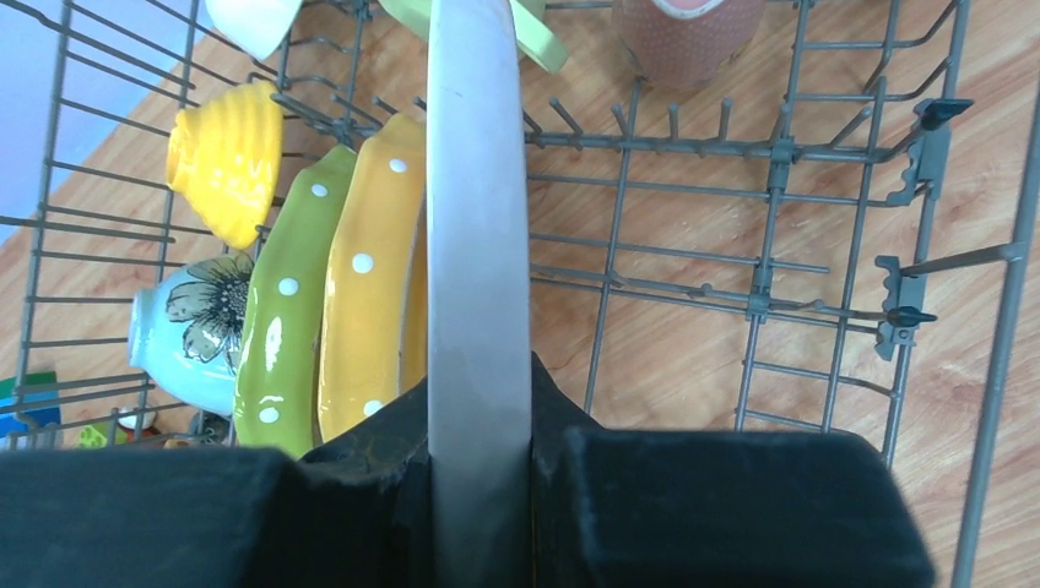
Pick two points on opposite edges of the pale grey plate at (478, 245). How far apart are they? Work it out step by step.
Physical span ≈ 1.5 cm
Opposite edges: (429, 294), (529, 294)
Span in pixels = 529 − 429 = 100 px
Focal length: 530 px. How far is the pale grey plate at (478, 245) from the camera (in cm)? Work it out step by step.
Distance from the camera = focal length × physical span / span in pixels = 530 × 1.5 / 100 = 8.0 cm
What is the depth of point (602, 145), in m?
0.32
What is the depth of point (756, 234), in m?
0.34
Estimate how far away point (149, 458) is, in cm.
3.4
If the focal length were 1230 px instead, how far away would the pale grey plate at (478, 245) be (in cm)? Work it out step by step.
Distance from the camera = focal length × physical span / span in pixels = 1230 × 1.5 / 100 = 18.4 cm
